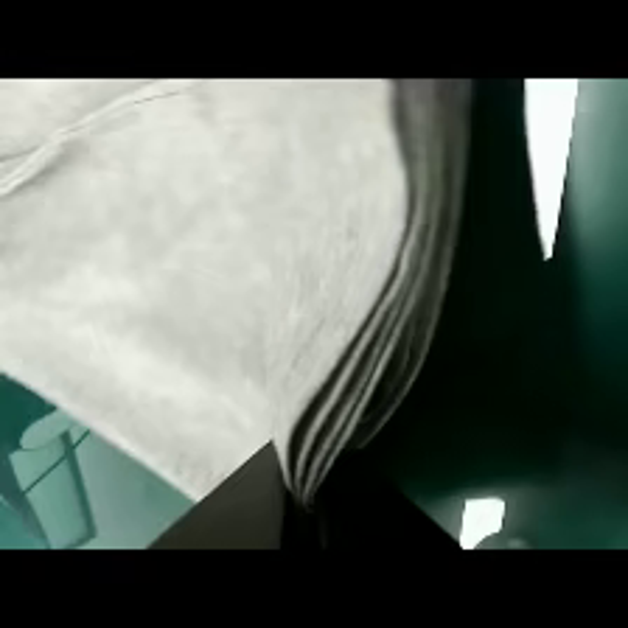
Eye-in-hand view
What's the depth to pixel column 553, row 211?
About 10.4 cm

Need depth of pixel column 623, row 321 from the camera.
About 10.4 cm

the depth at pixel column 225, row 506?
About 11.9 cm

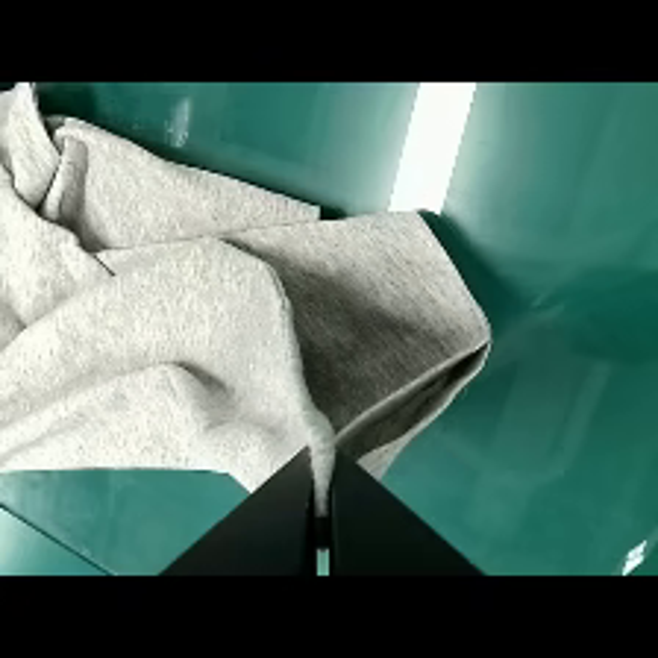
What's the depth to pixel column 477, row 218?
About 25.0 cm

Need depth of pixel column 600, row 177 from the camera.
About 22.8 cm

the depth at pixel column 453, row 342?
About 25.5 cm

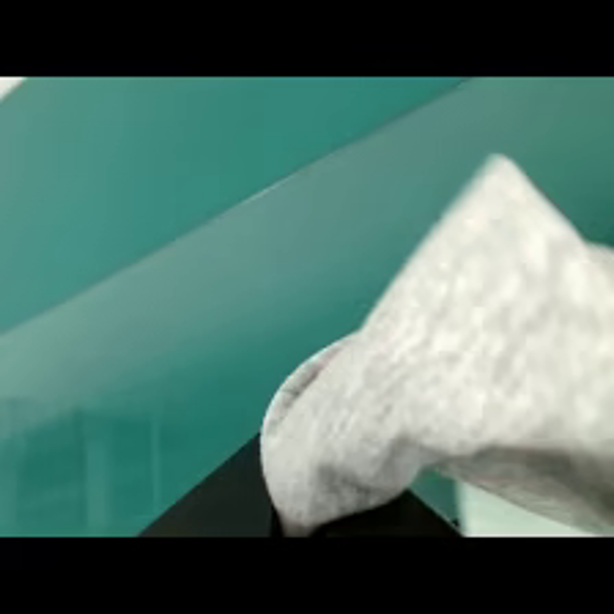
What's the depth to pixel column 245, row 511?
About 11.2 cm

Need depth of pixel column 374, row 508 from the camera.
About 11.2 cm

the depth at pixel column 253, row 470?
About 13.1 cm

